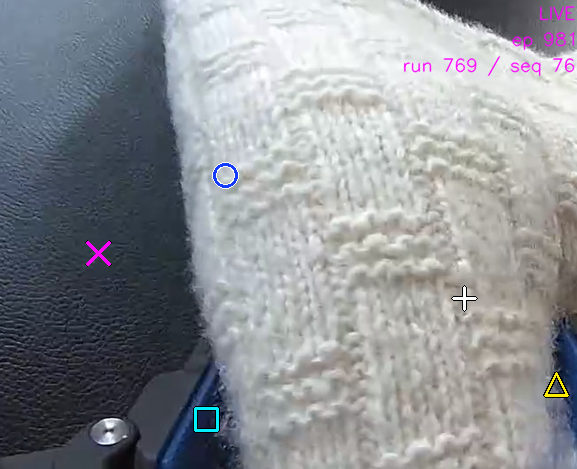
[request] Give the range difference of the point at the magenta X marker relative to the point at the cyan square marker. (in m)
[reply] About 0.089 m further away.
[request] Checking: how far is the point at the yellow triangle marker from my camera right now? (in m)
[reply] Its depth is about 0.100 m.
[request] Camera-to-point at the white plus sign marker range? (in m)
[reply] Around 0.096 m.
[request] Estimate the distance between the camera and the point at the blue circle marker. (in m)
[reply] 0.105 m or so.
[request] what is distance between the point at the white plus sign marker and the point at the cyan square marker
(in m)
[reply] The distance is about 0.053 m.
